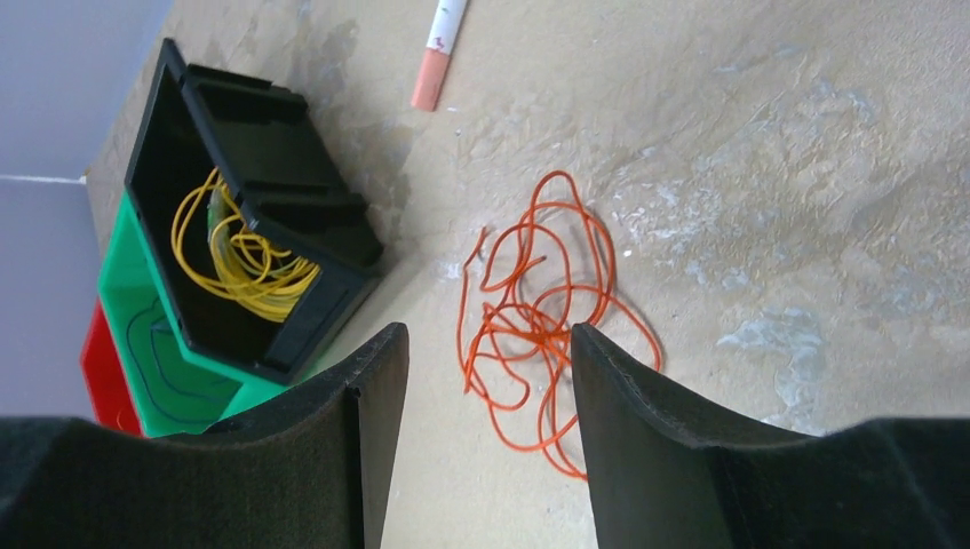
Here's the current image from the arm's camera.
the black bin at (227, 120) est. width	134 millimetres
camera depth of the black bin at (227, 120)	272 millimetres
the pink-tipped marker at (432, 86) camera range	255 millimetres
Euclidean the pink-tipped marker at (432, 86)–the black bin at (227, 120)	118 millimetres
